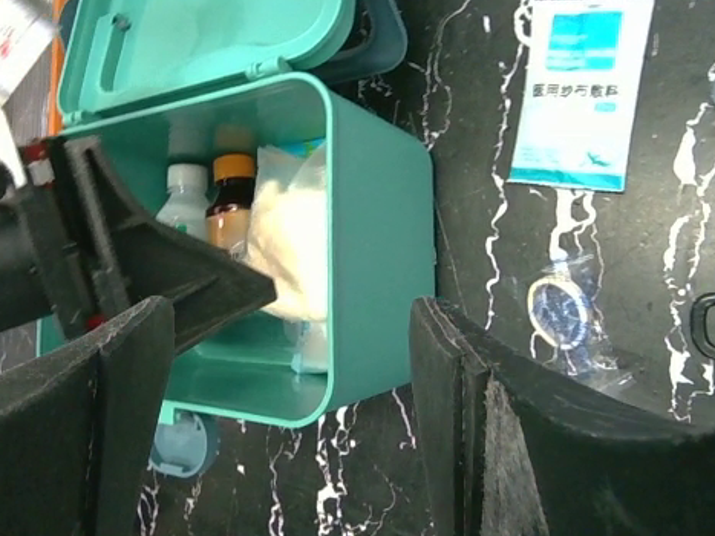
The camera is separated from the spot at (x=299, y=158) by 36 cm.
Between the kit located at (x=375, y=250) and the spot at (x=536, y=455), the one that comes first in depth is the spot at (x=536, y=455).
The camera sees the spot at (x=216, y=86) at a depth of 30 cm.
